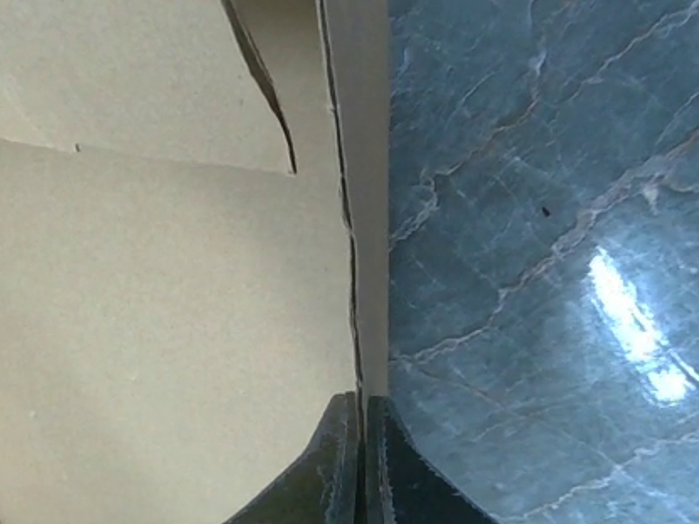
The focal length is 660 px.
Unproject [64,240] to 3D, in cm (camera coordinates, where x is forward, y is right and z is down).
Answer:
(20.2, -8.5, -0.6)

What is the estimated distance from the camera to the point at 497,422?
0.741 ft

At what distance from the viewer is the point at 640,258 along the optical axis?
179mm

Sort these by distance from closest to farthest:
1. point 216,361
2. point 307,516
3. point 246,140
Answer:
point 307,516
point 246,140
point 216,361

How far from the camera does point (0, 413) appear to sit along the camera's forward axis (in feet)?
0.812

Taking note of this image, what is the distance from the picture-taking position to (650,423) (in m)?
0.196

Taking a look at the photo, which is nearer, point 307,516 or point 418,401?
point 307,516

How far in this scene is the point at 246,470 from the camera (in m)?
0.212

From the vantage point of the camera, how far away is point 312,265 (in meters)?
0.172

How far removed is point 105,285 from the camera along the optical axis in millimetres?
203

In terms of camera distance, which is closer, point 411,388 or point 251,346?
point 251,346

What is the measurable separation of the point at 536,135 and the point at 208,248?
9.5cm

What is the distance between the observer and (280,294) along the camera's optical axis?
179 mm

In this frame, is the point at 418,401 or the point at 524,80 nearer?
the point at 524,80

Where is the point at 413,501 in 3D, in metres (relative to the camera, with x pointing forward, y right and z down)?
(0.084, 0.008, 0.031)

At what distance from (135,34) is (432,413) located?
171 mm

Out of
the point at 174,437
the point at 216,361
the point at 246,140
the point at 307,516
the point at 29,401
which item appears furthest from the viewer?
the point at 29,401

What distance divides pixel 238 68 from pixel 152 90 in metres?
0.019

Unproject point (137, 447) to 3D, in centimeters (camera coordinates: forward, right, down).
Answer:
(22.7, -7.4, 6.5)

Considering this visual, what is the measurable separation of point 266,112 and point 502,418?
0.501 ft

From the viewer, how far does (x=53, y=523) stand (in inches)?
10.42

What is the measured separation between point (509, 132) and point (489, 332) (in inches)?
2.59

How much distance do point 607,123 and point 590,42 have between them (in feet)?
0.067
